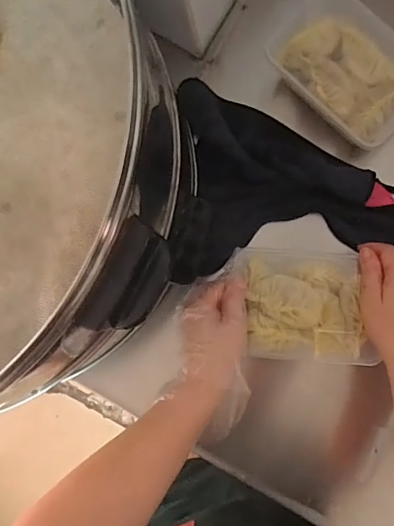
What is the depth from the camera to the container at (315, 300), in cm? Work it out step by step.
Opposite edges: (248, 352), (376, 352)
Physical size across the view ≈ 14.0 cm
Size in the image = 376 - 248 = 128 px
Focal length ≈ 420 px
Distance = focal length * physical size / size in the image = 420 * 14.0 / 128 = 45.9 cm
